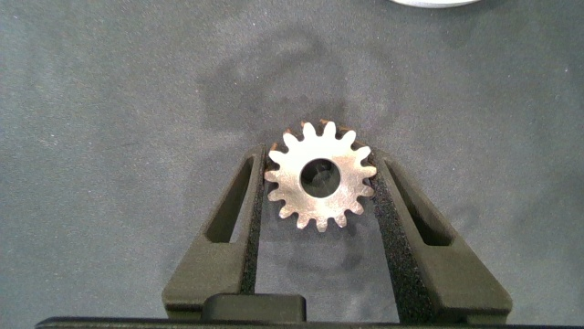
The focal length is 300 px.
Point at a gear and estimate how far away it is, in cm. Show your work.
Location: (317, 147)
Edges: (313, 218), (329, 122)
Span in the image = √((329 − 313)² + (218 − 122)²) = 97 px
True span ≈ 3.8 cm
Distance = focal length × true span / span in the image = 300 × 3.8 / 97 = 11.8 cm
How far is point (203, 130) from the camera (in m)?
0.13
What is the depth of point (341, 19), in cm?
12.1
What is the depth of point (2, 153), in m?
0.12
